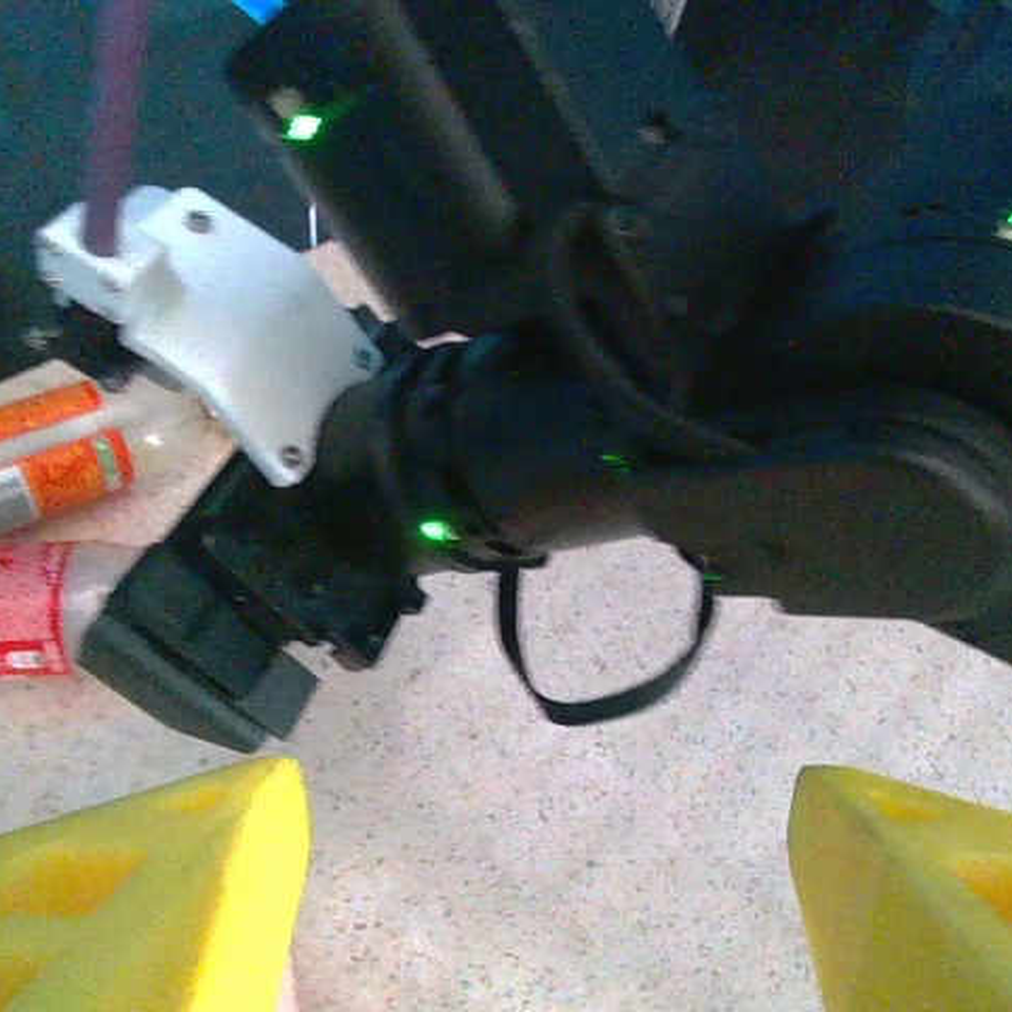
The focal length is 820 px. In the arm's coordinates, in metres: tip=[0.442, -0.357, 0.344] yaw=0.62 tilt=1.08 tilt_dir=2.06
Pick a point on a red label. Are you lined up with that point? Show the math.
Red label: at (3, 589)
Where the gripper would land if lowered straight down: (374, 989)
Gap right in the image ≈ -0.178 m
Gap up in the image ≈ 0.138 m
Image right, in the arm's axes = (cos(yaw), sin(yaw)) = (cos(0.62), sin(0.62)) = (0.814, 0.581)
Image up, in the arm's axes = (-sin(yaw), cos(yaw)) = (-0.581, 0.814)
Move = gap right × image right + gap up × image up = -0.178 × (0.814, 0.581) + 0.138 × (-0.581, 0.814) = (-0.225, 0.009) m
Goal = tip + move = (0.442, -0.357) + (-0.225, 0.009) = (0.217, -0.348) m
Length of the move = √((-0.225)² + 0.009²) = 0.225 m
Lined up (within 0.02 m)? 0.225 ≥ 0.02, so no
